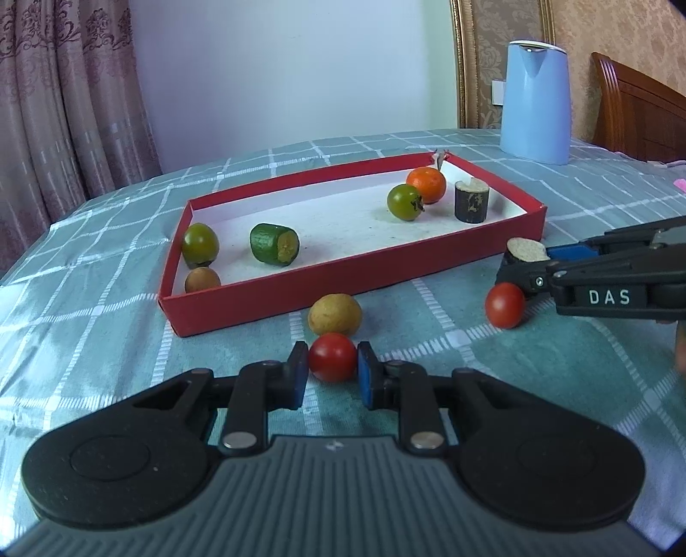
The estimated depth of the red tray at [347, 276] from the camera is 21cm.
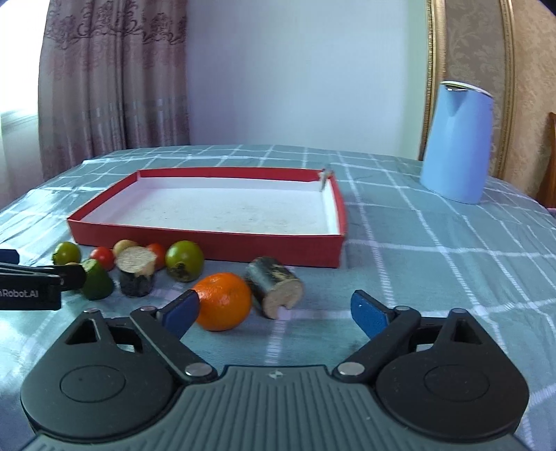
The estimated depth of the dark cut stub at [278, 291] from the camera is 18cm.
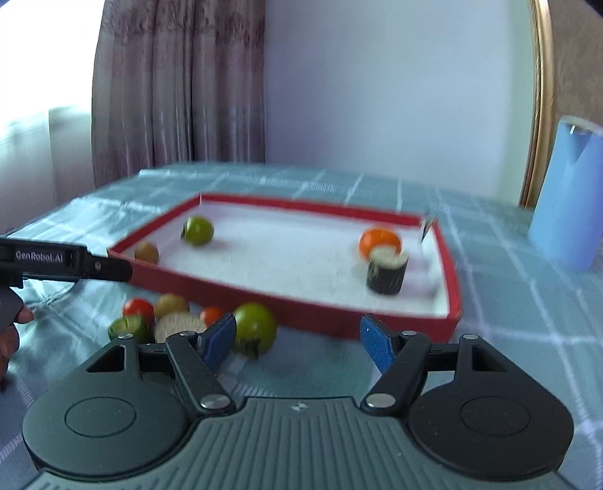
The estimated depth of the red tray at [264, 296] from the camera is 20cm.
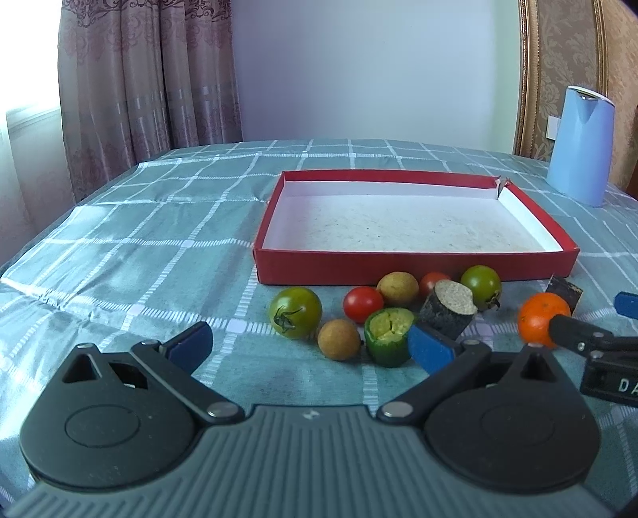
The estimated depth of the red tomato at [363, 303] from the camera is 20cm.
